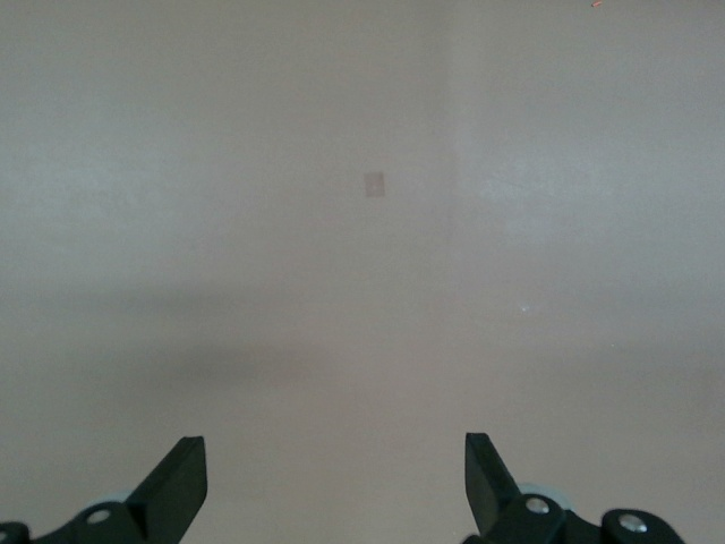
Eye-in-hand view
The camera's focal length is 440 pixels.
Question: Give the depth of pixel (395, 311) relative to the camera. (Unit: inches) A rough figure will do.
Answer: 22 in

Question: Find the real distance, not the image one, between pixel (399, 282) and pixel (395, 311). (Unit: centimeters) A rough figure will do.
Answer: 4 cm

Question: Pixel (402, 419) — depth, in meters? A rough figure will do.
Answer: 0.57 m

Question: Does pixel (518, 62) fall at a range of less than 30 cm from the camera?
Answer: No

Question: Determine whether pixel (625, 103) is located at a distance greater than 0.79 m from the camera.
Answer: No

